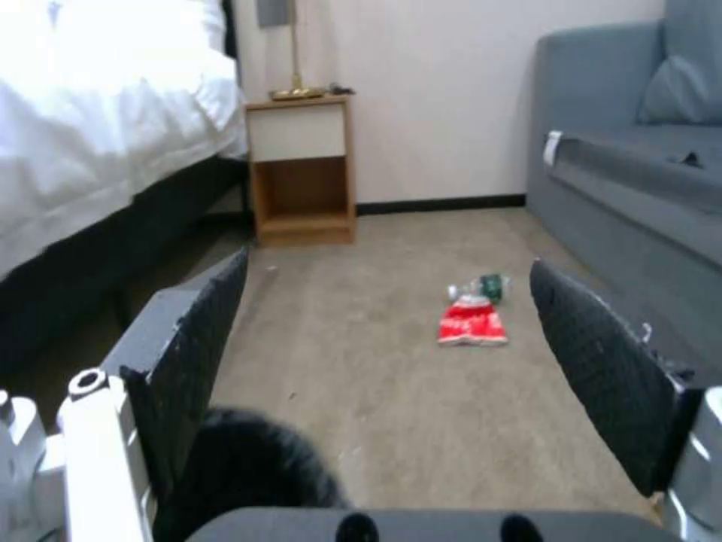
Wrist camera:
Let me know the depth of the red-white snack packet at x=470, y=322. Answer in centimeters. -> 96.4 centimeters
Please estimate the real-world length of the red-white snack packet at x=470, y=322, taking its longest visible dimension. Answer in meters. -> 0.154 meters
